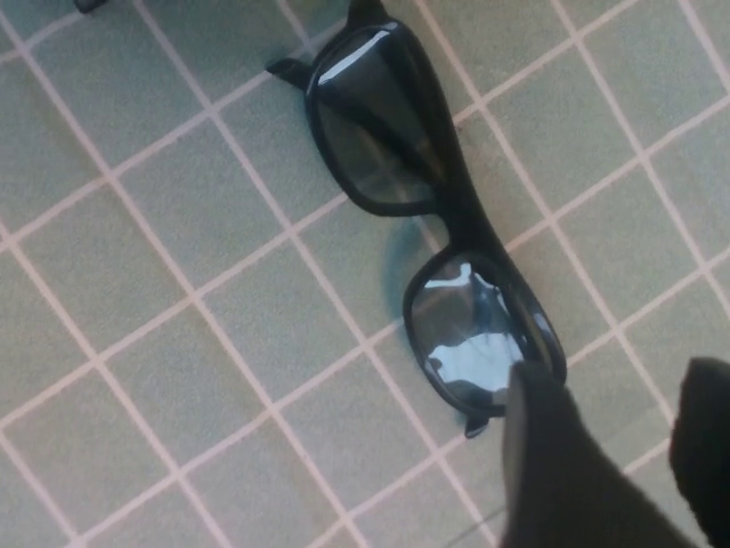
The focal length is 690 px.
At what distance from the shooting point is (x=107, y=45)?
237 mm

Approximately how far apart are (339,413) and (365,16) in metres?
0.138

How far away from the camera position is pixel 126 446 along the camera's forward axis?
0.797 feet

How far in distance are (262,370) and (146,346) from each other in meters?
0.041

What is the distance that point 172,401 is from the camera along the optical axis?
24.4 centimetres

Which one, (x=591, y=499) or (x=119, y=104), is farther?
(x=119, y=104)

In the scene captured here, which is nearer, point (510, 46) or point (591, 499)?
point (591, 499)

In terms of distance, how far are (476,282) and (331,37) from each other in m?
0.100

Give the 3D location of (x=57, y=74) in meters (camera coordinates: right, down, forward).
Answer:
(-0.103, -0.072, 0.236)

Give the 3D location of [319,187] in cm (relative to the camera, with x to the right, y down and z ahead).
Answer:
(-1.5, -3.6, 24.7)

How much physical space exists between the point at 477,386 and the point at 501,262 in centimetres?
4.5

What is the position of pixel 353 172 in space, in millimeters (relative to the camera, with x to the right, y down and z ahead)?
(-3, -40, 237)

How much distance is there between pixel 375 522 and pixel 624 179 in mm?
156

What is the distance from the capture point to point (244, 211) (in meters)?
0.245

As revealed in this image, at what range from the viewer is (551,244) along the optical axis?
257 mm

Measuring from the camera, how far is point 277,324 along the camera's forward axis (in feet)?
0.812

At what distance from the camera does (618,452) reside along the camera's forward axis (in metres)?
0.263

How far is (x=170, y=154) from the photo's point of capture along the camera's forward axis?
24.1 centimetres

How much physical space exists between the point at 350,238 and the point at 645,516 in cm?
19.2

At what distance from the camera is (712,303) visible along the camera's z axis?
0.265 metres
